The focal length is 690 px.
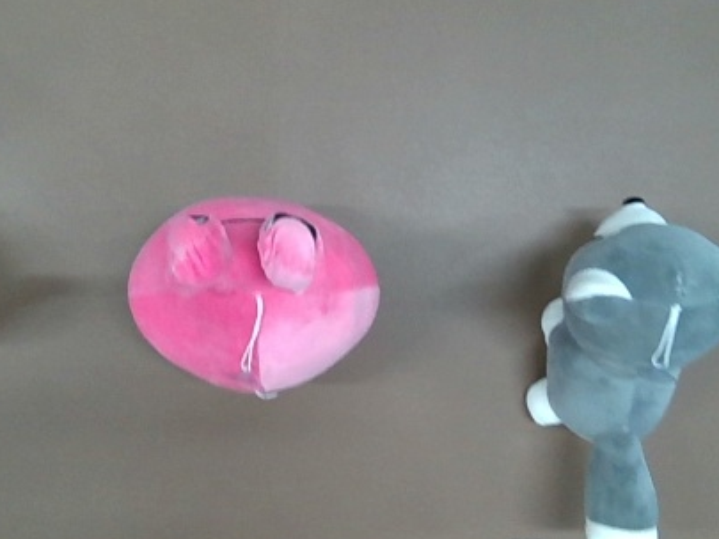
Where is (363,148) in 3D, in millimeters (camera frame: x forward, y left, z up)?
(600, -3, 104)

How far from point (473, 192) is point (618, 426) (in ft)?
0.743

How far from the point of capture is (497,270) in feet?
1.981

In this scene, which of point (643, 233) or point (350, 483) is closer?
point (643, 233)

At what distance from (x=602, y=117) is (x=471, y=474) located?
33.4 cm

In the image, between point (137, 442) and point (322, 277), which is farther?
point (137, 442)

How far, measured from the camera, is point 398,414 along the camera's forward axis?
612mm

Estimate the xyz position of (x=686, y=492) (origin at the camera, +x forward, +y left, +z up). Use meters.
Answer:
(0.613, -0.297, -0.203)

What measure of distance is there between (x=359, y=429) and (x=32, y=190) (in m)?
0.359

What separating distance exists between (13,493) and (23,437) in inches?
2.21

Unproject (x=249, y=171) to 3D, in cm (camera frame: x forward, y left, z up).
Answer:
(60.2, 9.5, 8.5)

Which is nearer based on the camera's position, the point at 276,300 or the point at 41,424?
the point at 276,300

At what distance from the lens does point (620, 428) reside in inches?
20.55

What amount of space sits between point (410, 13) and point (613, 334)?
1.044 ft

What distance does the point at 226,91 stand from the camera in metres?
0.598

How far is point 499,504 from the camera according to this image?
2.020 ft

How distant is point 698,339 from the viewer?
0.461 metres

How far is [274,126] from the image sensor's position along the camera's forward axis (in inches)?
23.60

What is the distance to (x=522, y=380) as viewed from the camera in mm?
609

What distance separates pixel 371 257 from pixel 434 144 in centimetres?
11.1

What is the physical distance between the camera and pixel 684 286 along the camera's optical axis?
0.445 meters
